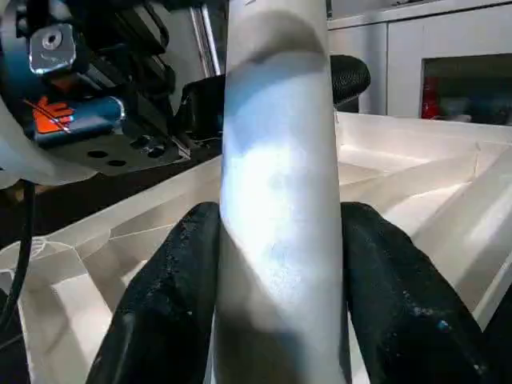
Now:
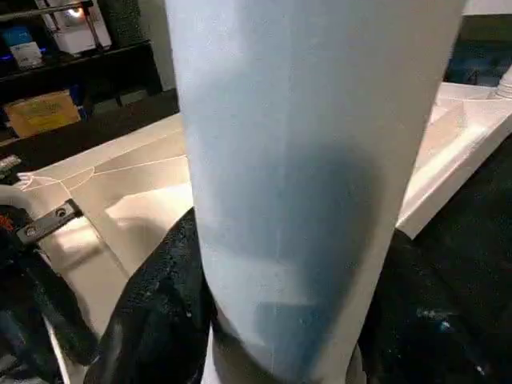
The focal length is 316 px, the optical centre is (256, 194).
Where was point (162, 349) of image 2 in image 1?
on the gripper
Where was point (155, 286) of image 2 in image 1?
on the gripper
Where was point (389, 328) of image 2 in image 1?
on the gripper
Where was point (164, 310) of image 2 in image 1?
on the gripper
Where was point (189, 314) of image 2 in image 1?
on the gripper
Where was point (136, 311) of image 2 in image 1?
on the gripper
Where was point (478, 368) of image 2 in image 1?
on the gripper
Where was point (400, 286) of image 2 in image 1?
on the gripper
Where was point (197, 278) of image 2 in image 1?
on the gripper
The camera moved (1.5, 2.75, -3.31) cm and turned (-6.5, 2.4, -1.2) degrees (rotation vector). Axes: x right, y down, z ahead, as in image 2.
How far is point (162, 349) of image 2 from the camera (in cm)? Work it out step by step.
Same point in image 1: it moves with the camera, so can't triangulate
Depth by eye ~ 6.0 cm
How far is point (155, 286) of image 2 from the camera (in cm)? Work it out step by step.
Same point in image 1: it moves with the camera, so can't triangulate
Depth by eye ~ 6.5 cm
